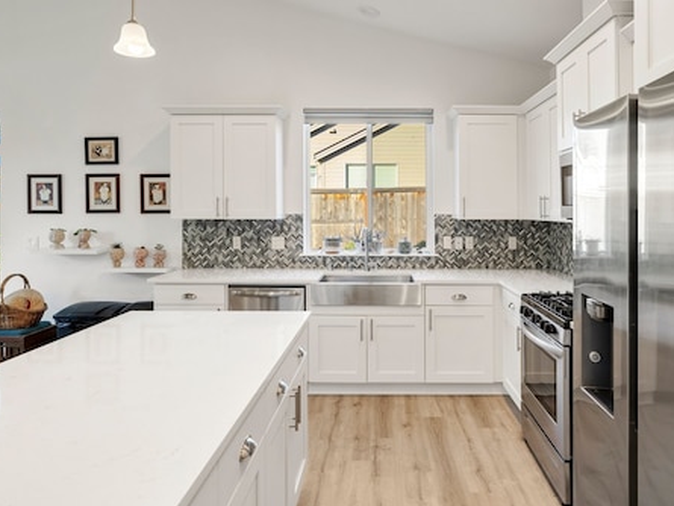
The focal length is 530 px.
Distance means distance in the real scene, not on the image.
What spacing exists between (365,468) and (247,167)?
2.43 metres

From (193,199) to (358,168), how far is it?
1475 mm

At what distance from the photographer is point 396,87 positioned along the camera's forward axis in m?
4.53

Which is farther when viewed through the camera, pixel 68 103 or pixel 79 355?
pixel 68 103

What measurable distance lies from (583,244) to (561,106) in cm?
160

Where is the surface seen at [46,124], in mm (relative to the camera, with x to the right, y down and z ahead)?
(-2576, -1136, 4680)

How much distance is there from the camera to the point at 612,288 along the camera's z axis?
1.55 meters

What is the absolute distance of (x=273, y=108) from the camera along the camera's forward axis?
163 inches

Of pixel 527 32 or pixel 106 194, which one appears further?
pixel 106 194

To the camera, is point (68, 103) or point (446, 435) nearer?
point (446, 435)

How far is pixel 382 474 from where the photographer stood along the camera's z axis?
9.18ft

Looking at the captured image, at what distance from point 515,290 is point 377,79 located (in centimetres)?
222

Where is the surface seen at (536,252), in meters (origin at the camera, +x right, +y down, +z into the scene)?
(1.72, -0.01, 4.51)

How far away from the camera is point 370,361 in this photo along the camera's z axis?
13.0 ft

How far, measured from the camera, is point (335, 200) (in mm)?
4763

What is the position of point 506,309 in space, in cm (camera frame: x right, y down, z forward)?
(119, 40, 371)

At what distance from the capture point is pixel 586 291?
1.76m

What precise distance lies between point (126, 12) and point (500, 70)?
3.30 meters

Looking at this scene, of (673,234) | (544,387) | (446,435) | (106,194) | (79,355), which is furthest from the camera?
(106,194)

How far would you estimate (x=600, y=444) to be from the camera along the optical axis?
170 centimetres

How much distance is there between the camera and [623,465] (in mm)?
1547

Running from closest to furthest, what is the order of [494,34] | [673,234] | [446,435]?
[673,234], [446,435], [494,34]

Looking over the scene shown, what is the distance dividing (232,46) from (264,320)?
310cm
